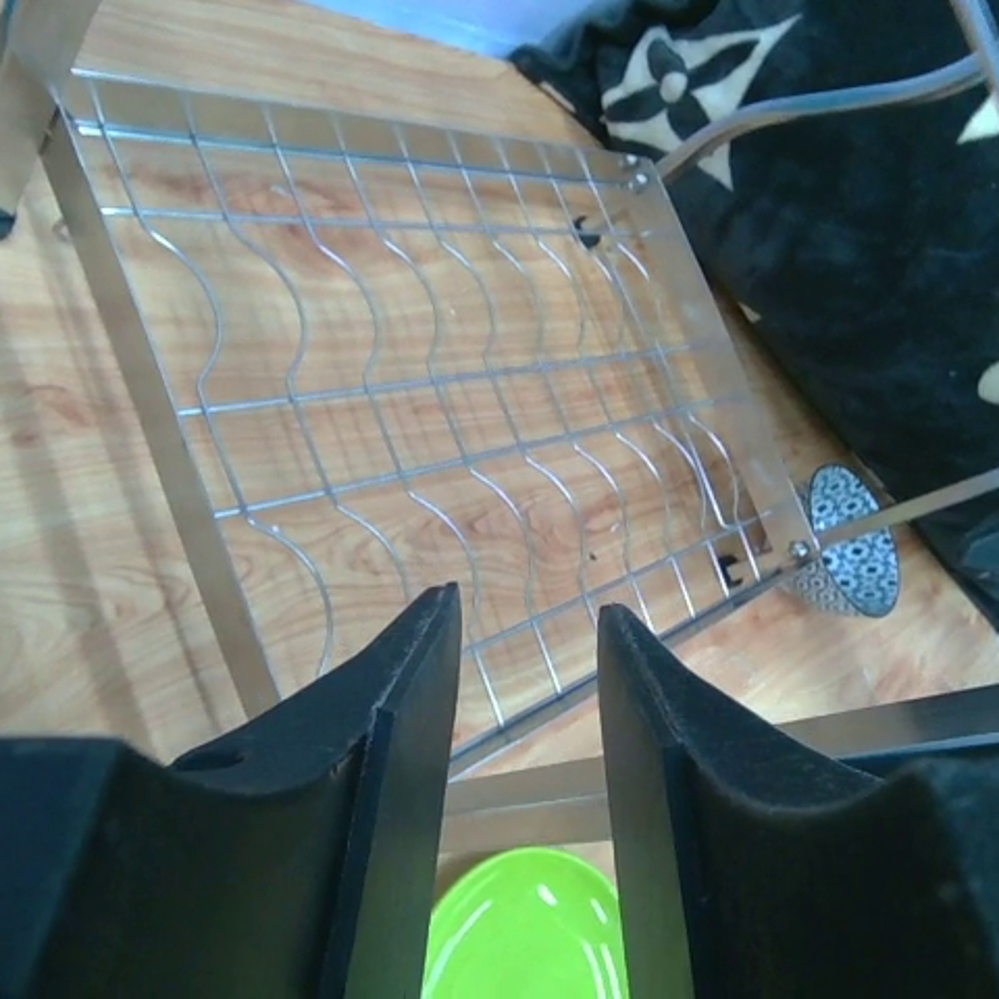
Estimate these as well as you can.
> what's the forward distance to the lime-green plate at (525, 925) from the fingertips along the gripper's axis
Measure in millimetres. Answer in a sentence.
The along-axis distance from the fingertips to the lime-green plate works out to 9 mm.
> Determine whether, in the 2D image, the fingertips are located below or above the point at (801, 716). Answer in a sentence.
The fingertips appear above the point at (801, 716) in the 2D image.
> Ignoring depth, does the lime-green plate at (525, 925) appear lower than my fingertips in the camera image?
Yes.
